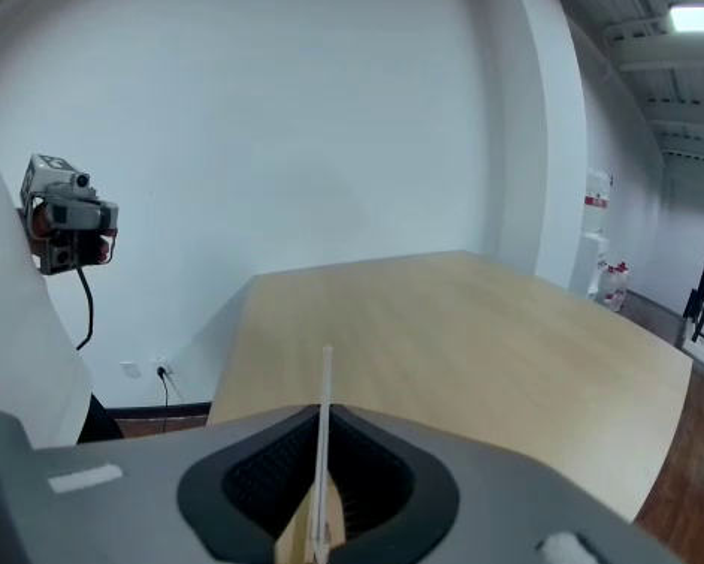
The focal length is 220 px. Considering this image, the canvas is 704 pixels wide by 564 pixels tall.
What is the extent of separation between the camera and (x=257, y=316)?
55.0cm

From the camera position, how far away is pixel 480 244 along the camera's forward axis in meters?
1.158

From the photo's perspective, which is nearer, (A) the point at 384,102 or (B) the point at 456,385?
(B) the point at 456,385

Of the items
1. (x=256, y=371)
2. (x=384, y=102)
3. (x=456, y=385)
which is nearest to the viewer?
(x=456, y=385)

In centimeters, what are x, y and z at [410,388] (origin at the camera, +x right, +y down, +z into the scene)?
(9.3, 16.2, 32.6)

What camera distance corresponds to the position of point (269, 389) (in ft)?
1.064

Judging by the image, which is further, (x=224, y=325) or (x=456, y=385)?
(x=224, y=325)

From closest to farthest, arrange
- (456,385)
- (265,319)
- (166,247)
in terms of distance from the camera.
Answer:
(456,385) < (265,319) < (166,247)

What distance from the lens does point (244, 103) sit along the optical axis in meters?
0.654

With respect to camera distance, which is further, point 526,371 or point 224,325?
point 224,325

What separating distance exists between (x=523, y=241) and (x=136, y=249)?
1.801 m

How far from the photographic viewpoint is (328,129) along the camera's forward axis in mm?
775

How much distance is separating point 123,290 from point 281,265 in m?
0.732

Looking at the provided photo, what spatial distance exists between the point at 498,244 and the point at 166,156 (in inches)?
64.41

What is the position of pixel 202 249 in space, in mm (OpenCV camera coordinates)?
(-579, -137, 768)

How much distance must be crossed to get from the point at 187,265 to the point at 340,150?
0.755m

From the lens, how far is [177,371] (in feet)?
2.884

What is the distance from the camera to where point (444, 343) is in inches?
16.78

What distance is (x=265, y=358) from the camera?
1.306 ft

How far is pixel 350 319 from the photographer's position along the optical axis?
0.523 metres

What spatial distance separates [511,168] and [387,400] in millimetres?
1325

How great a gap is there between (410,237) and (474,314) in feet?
1.864

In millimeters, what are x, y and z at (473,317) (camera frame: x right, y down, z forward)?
(289, 82, 508)
